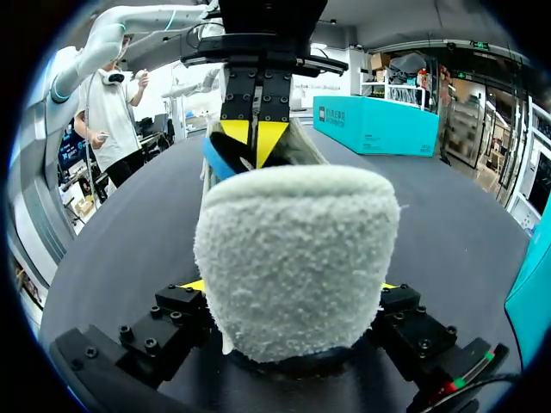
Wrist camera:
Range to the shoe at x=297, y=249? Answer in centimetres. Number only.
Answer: 4.6
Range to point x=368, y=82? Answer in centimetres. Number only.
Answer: 340.9
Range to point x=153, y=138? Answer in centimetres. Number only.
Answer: 141.4
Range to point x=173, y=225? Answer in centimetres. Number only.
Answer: 19.9
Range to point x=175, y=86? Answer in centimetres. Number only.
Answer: 121.4
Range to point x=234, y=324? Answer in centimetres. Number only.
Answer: 5.0
